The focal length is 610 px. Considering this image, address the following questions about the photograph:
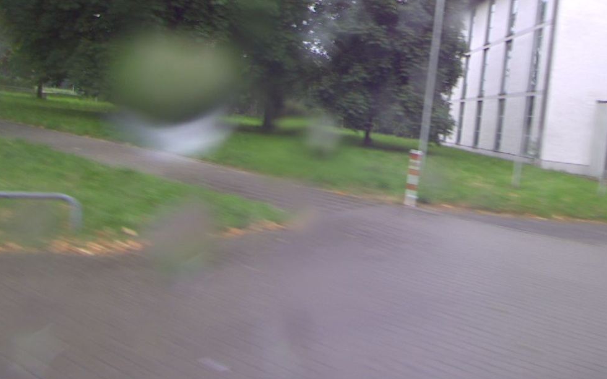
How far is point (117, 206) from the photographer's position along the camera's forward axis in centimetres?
782

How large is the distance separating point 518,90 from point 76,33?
19.2 metres

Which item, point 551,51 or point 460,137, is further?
point 460,137

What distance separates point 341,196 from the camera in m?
10.9

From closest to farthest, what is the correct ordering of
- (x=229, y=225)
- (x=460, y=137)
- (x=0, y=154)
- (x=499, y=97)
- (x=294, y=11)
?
1. (x=229, y=225)
2. (x=0, y=154)
3. (x=294, y=11)
4. (x=499, y=97)
5. (x=460, y=137)

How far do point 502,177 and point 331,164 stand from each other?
487 centimetres

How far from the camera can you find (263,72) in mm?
25062

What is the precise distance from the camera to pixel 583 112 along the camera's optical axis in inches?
926

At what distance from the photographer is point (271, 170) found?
41.4 feet

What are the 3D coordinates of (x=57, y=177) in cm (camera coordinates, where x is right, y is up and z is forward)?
(-339, 19, 922)

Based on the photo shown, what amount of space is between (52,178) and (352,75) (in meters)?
16.3

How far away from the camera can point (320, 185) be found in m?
11.6

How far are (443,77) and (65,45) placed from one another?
46.1ft

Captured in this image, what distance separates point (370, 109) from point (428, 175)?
362 inches

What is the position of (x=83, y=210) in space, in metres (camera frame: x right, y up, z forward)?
(-2.34, -0.20, 7.10)

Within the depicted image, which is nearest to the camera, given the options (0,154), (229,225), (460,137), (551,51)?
(229,225)

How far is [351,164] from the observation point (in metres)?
15.0

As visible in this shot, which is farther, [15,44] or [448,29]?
[15,44]

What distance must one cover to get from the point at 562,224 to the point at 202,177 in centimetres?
660

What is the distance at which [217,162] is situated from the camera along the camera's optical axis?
1335cm

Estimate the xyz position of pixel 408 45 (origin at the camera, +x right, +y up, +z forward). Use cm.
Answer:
(387, 509, 2184)

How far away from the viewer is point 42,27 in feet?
73.7
